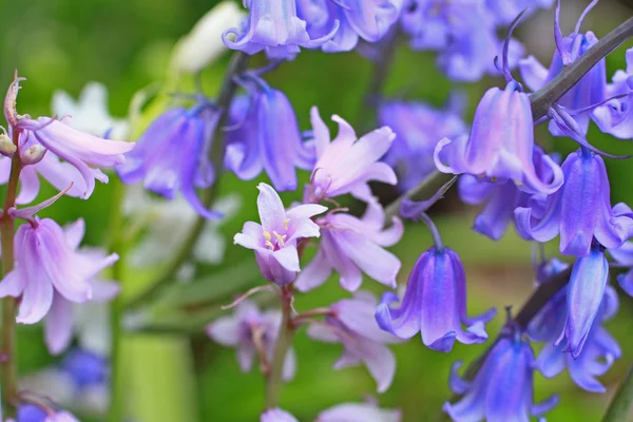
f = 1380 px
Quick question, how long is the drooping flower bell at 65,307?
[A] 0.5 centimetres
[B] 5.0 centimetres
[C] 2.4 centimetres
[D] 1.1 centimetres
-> [C] 2.4 centimetres
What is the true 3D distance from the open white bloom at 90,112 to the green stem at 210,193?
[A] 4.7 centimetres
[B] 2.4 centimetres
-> [A] 4.7 centimetres
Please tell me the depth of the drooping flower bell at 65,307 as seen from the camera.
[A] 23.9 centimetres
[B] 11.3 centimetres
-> [A] 23.9 centimetres
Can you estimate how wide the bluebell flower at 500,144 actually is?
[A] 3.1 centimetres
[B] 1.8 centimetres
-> [B] 1.8 centimetres
